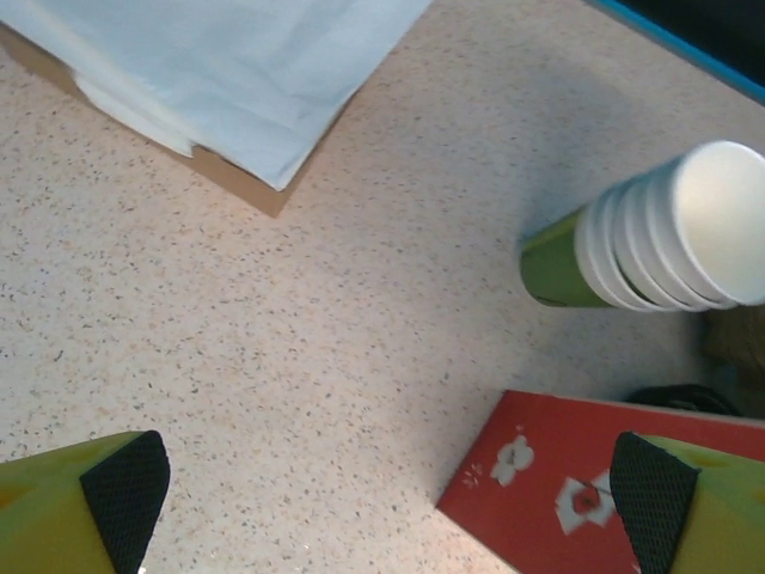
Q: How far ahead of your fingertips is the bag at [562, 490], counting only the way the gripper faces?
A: 0.11 m
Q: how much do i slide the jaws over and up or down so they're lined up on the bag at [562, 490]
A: right 0.10 m / down 0.15 m
